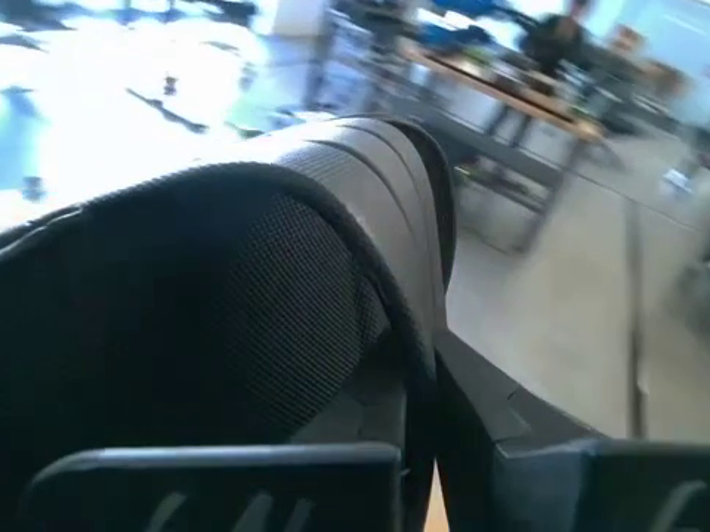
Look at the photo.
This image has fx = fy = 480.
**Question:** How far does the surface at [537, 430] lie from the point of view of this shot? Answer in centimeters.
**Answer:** roughly 6.2 cm

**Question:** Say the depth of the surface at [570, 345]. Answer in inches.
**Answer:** roughly 93.7 in

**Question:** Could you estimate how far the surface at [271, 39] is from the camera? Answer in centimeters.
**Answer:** roughly 396.2 cm

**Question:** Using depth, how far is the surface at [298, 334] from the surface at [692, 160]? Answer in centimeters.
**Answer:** roughly 491.3 cm

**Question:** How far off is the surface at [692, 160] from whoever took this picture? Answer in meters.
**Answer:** roughly 3.961 m

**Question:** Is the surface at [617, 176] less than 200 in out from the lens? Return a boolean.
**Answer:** true

